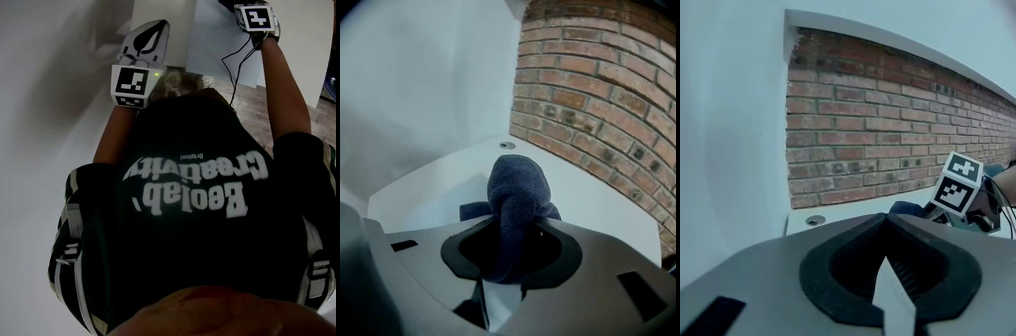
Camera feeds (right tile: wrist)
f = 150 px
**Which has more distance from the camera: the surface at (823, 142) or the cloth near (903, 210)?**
I think the surface at (823, 142).

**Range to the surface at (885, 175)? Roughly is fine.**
It's 0.67 m away.

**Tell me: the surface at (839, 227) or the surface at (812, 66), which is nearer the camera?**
The nearer one is the surface at (839, 227).

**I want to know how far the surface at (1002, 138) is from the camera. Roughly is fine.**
I'd say 0.96 m.

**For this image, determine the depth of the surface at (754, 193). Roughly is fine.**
Looks like 0.29 m.

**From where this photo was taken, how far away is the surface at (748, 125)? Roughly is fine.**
0.27 m.

